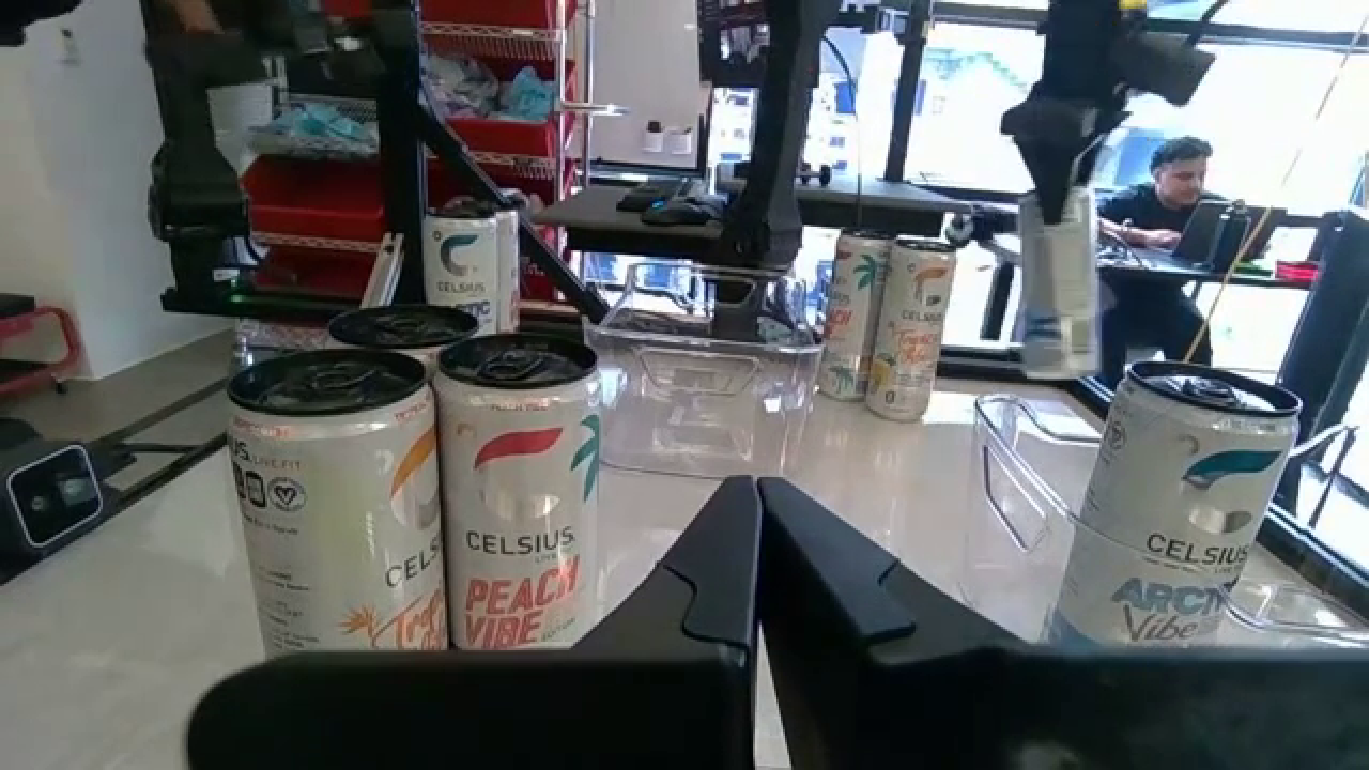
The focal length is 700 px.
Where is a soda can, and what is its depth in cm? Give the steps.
Pixel: (914, 302)
Edges: (880, 324), (943, 335)
Apparent span = √((943 − 880)² + (335 − 324)²) = 64 px
True span ≈ 5.8 cm
Depth = focal length × true span ÷ apparent span = 700 × 5.8 ÷ 64 = 63.4 cm
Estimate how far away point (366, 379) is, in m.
0.217
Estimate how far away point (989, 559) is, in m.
0.413
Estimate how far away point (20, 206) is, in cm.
230.5
